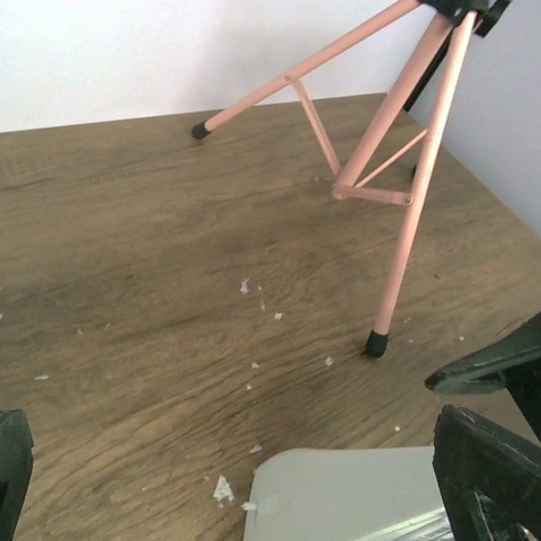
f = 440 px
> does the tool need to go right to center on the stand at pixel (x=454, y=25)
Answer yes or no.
Yes.
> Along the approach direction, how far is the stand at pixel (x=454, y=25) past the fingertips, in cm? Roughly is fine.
34
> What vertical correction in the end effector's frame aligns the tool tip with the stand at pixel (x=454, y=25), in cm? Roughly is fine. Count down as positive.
-11
